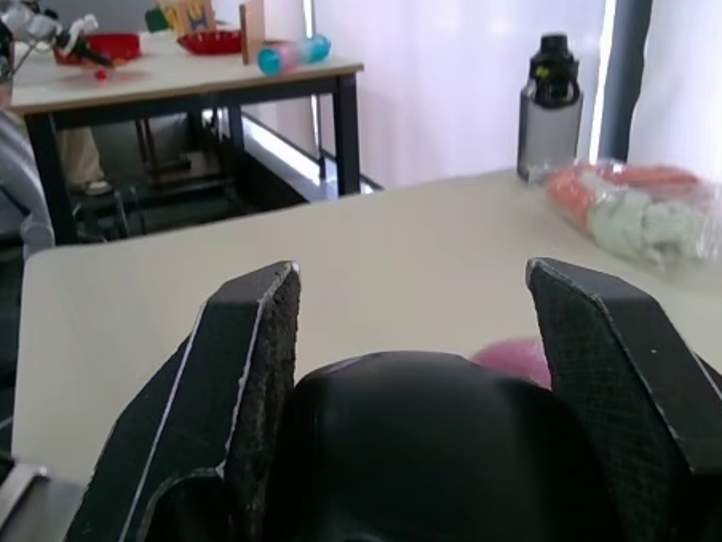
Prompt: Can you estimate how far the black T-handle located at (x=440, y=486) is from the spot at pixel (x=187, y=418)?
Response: 2.7 cm

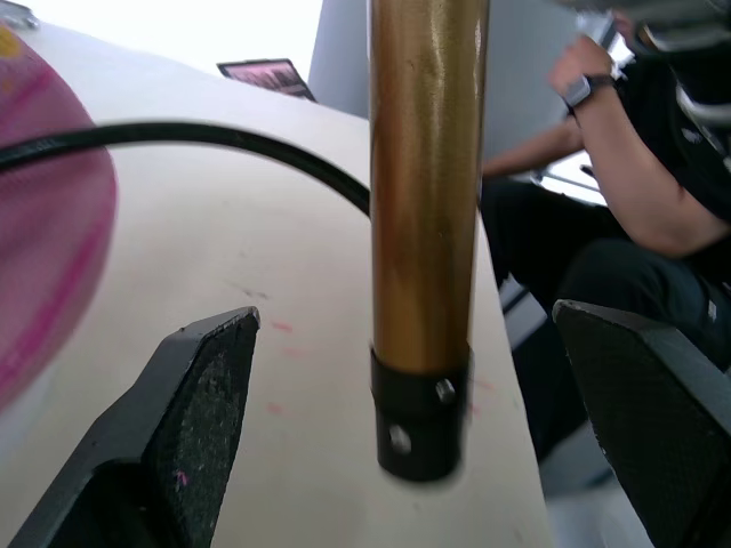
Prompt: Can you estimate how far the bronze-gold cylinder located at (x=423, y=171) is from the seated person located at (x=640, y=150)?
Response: 75.5 cm

